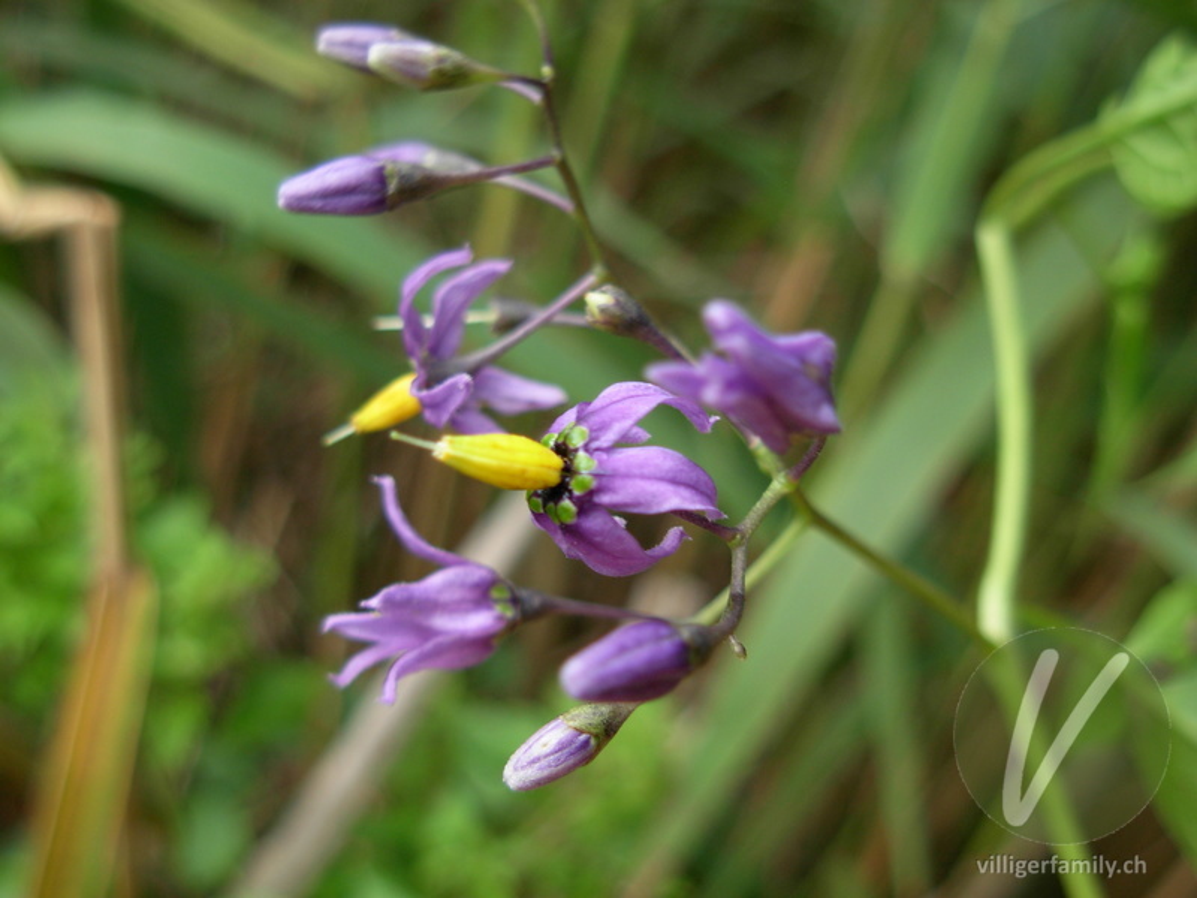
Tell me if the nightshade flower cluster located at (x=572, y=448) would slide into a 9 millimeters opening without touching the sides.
Nope
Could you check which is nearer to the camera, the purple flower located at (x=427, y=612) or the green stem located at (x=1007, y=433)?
purple flower
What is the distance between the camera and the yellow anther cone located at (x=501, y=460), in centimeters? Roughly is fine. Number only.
7
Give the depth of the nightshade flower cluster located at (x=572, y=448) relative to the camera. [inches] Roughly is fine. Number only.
3
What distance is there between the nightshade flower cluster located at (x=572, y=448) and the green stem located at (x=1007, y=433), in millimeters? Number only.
38
